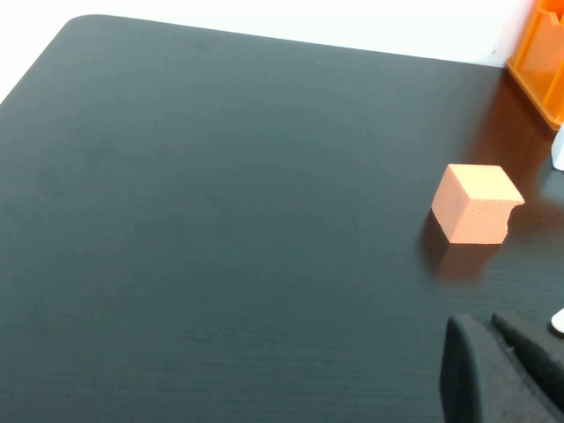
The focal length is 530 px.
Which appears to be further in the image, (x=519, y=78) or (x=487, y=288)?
(x=519, y=78)

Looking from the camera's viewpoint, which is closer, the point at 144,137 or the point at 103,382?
the point at 103,382

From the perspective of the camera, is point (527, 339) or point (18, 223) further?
point (18, 223)

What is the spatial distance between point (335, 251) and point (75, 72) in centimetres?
28.7

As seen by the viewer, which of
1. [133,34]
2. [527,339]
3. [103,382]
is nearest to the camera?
[527,339]

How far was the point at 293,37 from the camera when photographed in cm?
57.5

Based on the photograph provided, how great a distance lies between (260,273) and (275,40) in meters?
0.344

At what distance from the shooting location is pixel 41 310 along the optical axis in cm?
26.3

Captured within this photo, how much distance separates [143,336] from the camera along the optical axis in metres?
0.257

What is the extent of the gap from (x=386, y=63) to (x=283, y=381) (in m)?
0.400

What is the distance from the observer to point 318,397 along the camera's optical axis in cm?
24.3

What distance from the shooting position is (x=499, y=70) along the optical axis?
57.5 centimetres

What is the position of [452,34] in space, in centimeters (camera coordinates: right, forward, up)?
(18.6, 57.3, 19.7)

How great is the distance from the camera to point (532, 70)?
53.9 centimetres

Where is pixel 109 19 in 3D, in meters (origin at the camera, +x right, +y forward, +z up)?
(-0.174, 0.553, 0.205)

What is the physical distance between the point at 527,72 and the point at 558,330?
0.350 metres

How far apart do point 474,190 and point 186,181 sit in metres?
0.184

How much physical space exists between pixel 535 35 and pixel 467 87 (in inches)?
3.55

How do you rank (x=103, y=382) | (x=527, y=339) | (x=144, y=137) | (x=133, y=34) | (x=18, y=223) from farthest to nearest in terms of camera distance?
(x=133, y=34) > (x=144, y=137) > (x=18, y=223) > (x=103, y=382) > (x=527, y=339)

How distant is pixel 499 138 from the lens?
45.7 cm

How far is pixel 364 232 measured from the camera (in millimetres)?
338

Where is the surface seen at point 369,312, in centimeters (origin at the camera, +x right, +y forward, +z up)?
(4.9, 28.6, -5.0)

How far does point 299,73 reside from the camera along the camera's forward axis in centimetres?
50.9
